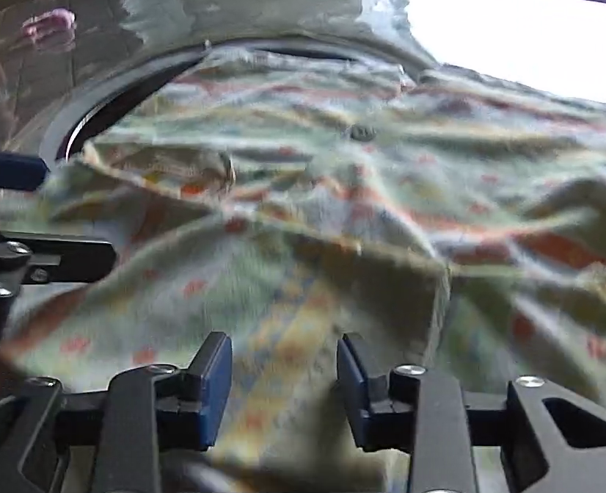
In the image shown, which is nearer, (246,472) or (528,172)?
(246,472)

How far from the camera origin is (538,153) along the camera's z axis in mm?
272

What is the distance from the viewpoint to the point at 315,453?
15.2 cm

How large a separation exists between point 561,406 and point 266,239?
0.150 metres

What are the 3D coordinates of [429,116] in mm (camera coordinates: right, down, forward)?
(76, -77, 315)

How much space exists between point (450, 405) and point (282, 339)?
0.104 m

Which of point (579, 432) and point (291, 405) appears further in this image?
point (291, 405)

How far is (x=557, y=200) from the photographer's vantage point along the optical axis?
0.750 ft

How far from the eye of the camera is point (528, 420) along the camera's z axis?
0.075m

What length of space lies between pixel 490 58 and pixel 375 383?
1.158 ft

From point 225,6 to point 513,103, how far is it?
359mm

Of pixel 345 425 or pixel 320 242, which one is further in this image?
pixel 320 242

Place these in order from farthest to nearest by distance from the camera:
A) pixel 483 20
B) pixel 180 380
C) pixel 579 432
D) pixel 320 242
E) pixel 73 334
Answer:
pixel 483 20
pixel 320 242
pixel 73 334
pixel 180 380
pixel 579 432

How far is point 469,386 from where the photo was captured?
0.544 feet

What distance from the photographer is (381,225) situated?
0.749ft

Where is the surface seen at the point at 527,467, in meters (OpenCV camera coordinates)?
(0.033, 0.033, 0.071)

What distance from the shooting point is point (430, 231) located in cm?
22.9

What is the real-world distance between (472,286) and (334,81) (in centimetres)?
23.0

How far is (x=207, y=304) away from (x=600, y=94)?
307mm

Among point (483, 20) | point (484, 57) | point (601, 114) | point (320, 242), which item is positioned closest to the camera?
point (320, 242)

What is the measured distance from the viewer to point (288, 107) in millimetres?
344

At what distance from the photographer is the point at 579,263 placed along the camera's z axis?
20.1 cm

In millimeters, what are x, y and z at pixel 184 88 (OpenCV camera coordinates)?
(-86, -115, 380)
